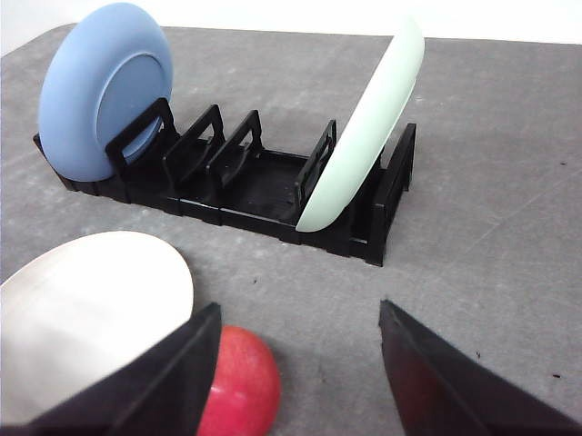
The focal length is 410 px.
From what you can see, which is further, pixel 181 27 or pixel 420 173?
pixel 181 27

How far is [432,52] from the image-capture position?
63.6cm

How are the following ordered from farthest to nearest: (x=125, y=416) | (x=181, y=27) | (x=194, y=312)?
(x=181, y=27) > (x=194, y=312) > (x=125, y=416)

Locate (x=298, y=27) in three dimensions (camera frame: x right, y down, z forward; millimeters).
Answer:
(0, -343, 747)

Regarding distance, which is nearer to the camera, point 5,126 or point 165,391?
point 165,391

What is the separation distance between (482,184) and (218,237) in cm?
28.1

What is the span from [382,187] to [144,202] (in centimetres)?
27.8

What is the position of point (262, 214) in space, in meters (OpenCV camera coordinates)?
(-0.039, -0.002, 0.434)

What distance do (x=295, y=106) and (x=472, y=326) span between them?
0.376m

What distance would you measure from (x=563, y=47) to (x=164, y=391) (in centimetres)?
71.9

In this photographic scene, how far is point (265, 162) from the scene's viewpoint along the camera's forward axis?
48.7 centimetres

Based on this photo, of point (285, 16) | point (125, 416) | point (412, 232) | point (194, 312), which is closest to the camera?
point (125, 416)

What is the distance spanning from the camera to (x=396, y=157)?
0.367 metres

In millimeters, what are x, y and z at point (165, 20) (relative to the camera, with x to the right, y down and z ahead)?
(-272, -400, 840)

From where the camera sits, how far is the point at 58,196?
505 millimetres

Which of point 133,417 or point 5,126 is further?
point 5,126

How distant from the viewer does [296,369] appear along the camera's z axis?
32.1 centimetres

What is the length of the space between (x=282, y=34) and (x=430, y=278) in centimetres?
56.3

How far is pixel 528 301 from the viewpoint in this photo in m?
0.337

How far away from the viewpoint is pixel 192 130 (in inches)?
16.95

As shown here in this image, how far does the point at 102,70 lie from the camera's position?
375 mm

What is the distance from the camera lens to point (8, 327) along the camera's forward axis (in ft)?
1.237

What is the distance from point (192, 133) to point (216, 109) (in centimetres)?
4.8
